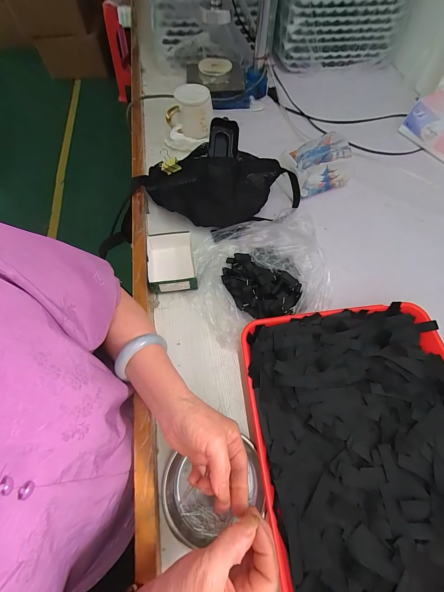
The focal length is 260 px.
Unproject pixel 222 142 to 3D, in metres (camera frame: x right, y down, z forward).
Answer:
(0.000, -0.289, 0.492)

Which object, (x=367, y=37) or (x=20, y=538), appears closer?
(x=20, y=538)

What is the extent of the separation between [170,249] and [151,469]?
0.361 m

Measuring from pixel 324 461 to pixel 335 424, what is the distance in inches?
1.90

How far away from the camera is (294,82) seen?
81.8 cm

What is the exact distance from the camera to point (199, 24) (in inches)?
24.47

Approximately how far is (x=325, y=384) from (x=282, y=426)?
0.085m

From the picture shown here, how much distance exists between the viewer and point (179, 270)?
542 millimetres

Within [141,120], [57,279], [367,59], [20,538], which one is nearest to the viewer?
[20,538]

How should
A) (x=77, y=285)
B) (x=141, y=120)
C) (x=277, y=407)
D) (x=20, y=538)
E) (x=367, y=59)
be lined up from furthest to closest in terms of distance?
(x=367, y=59), (x=141, y=120), (x=277, y=407), (x=77, y=285), (x=20, y=538)

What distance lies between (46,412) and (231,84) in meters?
0.804

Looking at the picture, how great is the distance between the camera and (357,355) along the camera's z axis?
0.395 metres

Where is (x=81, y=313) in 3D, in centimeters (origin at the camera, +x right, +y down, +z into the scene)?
(-16.5, 2.1, 30.6)

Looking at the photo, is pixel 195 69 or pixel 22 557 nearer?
pixel 22 557

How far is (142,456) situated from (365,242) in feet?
1.743

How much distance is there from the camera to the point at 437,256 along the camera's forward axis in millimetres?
487

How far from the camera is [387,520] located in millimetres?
299

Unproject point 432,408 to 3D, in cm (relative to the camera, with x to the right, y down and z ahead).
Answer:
(28.5, 15.3, 35.0)

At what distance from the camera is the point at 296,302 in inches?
16.70

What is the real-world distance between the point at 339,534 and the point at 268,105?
893 millimetres

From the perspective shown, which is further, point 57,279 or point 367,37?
point 367,37

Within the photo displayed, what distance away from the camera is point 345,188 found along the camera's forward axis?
0.573 meters

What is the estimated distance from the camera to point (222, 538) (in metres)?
0.223
